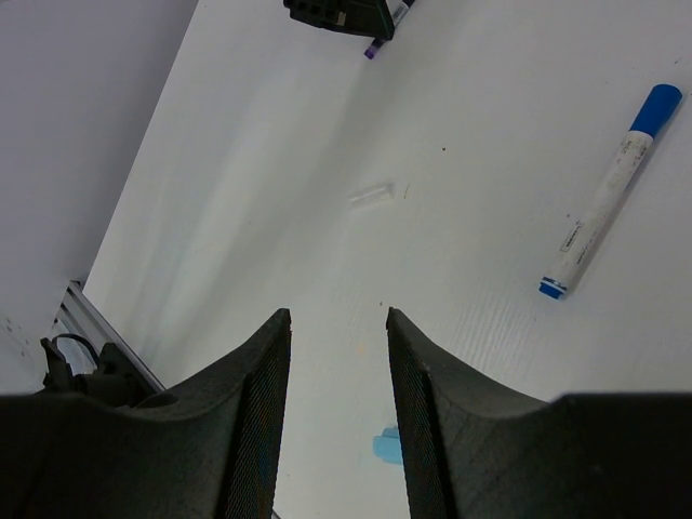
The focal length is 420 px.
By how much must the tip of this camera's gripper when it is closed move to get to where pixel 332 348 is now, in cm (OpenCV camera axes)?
(-0.8, 5.6, 22.1)

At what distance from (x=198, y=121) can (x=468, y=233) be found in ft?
1.453

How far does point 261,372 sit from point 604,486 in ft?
0.237

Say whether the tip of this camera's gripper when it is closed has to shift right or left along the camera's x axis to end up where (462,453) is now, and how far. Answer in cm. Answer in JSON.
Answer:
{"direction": "right", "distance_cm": 1.8}

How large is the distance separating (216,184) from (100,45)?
0.350 m

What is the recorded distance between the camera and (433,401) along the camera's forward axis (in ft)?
0.255

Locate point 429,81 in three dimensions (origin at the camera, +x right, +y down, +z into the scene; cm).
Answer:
(7.6, -15.8, 37.1)

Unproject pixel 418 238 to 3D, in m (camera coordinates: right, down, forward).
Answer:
(0.061, -0.018, 0.343)

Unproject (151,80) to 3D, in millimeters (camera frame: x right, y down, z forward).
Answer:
(-332, -311, 724)

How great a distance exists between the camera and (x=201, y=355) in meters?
0.475

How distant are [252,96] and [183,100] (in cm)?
16.9

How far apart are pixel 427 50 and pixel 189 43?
45.7 centimetres

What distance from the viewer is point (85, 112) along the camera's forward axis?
0.671 metres

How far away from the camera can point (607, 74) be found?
28.4 cm

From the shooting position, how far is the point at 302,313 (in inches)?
15.74

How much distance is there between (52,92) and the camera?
2.068 ft

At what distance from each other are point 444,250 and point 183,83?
0.528 metres

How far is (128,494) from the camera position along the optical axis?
0.043 metres

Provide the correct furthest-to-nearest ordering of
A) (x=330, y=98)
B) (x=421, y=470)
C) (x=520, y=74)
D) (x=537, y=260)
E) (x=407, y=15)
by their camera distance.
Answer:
(x=330, y=98) → (x=407, y=15) → (x=520, y=74) → (x=537, y=260) → (x=421, y=470)

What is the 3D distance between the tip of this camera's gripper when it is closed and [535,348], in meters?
0.181

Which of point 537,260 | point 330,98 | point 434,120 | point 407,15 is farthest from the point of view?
point 330,98

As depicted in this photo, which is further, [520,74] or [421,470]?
[520,74]

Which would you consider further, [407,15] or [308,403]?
[407,15]

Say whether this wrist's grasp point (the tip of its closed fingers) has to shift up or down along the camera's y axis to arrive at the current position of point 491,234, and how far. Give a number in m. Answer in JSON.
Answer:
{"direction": "up", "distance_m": 0.040}

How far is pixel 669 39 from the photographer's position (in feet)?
0.875

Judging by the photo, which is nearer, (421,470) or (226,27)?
(421,470)

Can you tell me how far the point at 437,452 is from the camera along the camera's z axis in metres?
0.072
